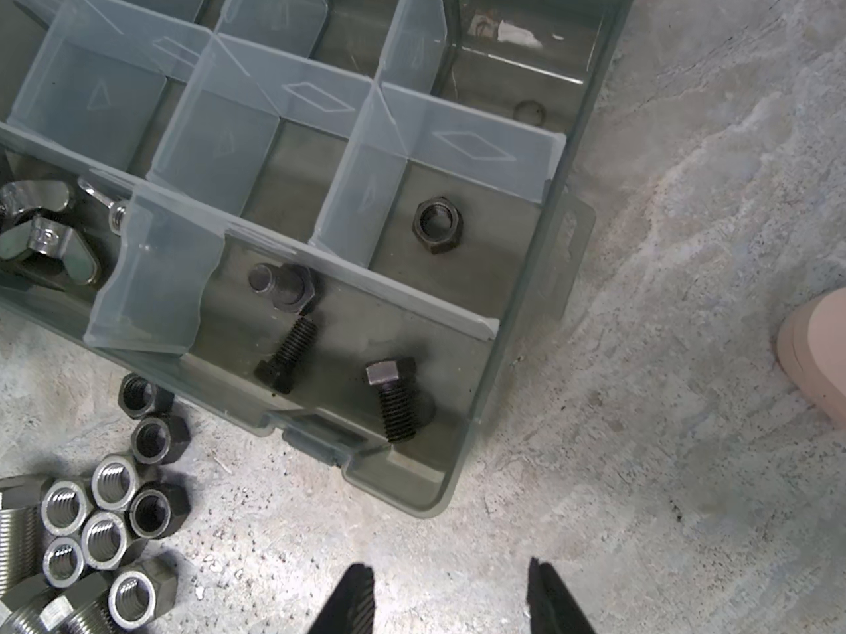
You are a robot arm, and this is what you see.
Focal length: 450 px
If the black nut at <143, 400> is dragged toward the black screw at <276, 367>, which side of the black nut at <143, 400> trails, left or right? -> left
Someone faces the lens and wants the black nut at <143, 400>. Starting from the black screw at <276, 367>, which way should they reach, their left or right? -> right
